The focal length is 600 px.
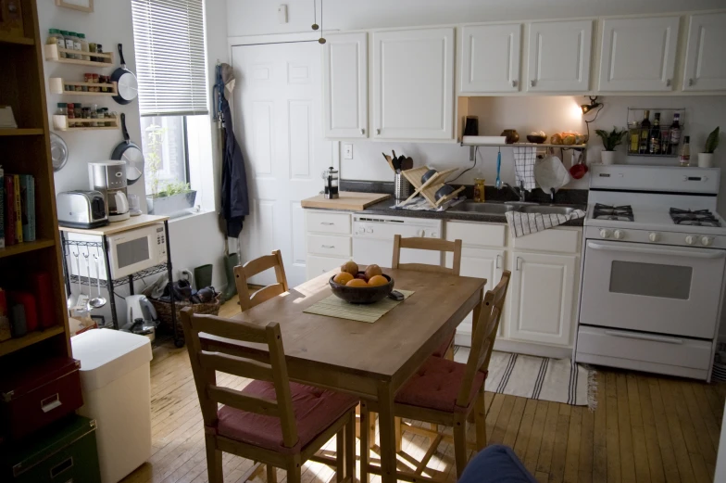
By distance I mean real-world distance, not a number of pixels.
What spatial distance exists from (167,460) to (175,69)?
289 centimetres

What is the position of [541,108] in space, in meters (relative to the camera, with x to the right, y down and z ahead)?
(1.21, -0.90, 4.04)

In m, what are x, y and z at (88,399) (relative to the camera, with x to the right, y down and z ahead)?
(-1.10, 0.63, 2.39)

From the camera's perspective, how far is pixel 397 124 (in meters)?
4.08

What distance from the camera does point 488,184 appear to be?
14.0ft

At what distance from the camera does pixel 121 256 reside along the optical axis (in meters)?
3.43

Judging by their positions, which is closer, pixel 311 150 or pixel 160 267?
pixel 160 267

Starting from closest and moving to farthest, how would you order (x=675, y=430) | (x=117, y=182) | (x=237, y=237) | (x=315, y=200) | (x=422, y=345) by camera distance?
1. (x=422, y=345)
2. (x=675, y=430)
3. (x=117, y=182)
4. (x=315, y=200)
5. (x=237, y=237)

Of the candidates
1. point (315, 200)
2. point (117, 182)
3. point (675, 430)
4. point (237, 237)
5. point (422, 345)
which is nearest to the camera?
point (422, 345)

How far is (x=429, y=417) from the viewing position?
223cm

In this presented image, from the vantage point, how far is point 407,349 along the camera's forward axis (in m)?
1.93

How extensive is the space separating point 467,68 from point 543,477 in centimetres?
246

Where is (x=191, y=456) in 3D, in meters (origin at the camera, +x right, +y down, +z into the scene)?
(-0.79, 0.99, 2.74)

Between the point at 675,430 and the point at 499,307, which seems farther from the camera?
the point at 675,430

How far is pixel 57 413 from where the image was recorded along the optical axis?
2238mm

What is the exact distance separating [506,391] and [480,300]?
918 millimetres

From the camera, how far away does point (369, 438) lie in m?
2.79

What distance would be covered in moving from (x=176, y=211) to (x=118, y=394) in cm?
229

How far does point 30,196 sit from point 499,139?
2.76 meters

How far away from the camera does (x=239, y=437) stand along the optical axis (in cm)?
200

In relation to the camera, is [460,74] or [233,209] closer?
[460,74]

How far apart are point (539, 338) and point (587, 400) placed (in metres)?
0.58

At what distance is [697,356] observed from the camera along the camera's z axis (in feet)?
11.2
